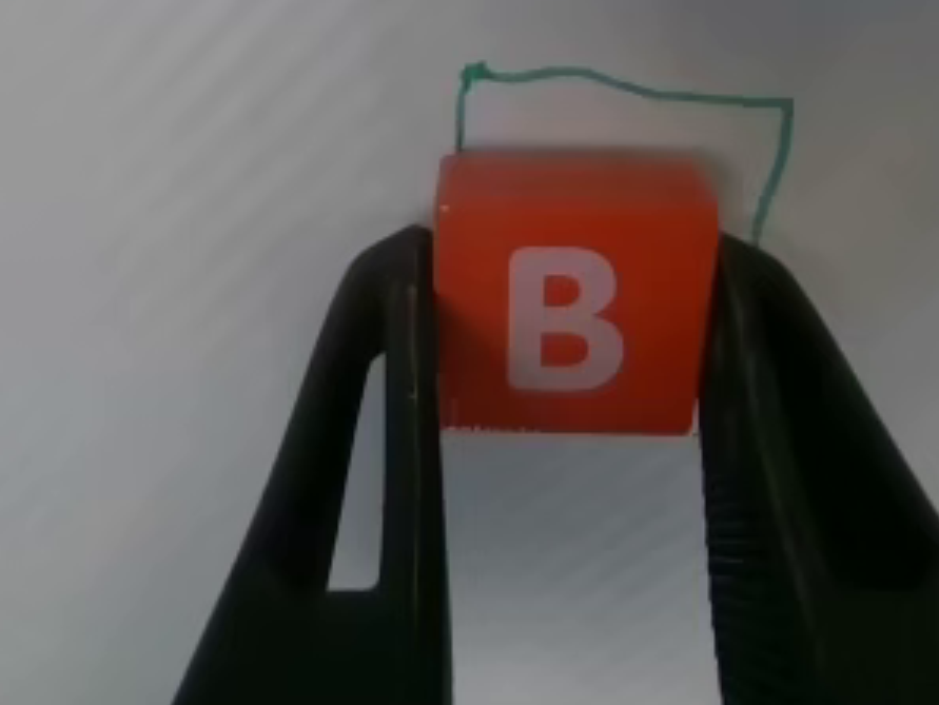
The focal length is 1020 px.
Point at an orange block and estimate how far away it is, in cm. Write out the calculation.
Pixel: (576, 232)
Edges: (576, 153), (576, 431)
Size in the image = 431 - 153 = 278 px
Actual size ≈ 3.2 cm
Depth = focal length · actual size / size in the image = 1020 · 3.2 / 278 = 11.7 cm
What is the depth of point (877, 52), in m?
0.119
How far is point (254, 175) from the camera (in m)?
0.128
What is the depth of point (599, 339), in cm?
11.4
